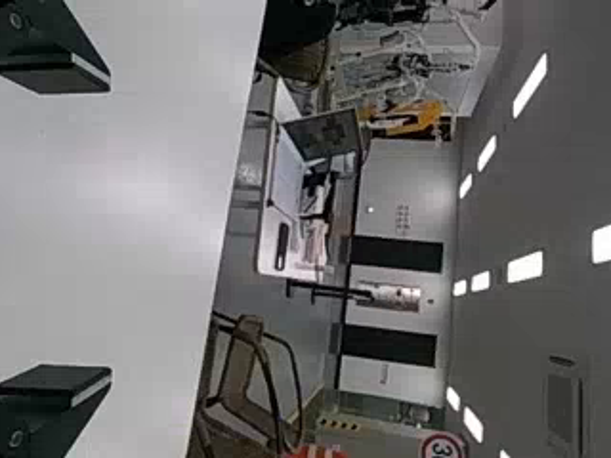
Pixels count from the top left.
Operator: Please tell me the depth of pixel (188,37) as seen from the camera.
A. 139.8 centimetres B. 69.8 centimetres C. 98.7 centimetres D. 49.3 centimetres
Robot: D
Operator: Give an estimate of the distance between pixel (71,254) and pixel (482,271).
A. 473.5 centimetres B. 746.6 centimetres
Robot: B
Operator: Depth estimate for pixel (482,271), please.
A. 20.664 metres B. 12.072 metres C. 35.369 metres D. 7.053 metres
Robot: D
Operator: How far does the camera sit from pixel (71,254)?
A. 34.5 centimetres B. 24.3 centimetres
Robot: A
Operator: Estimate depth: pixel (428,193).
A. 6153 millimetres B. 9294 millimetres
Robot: B
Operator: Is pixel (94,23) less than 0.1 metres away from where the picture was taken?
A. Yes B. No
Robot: B
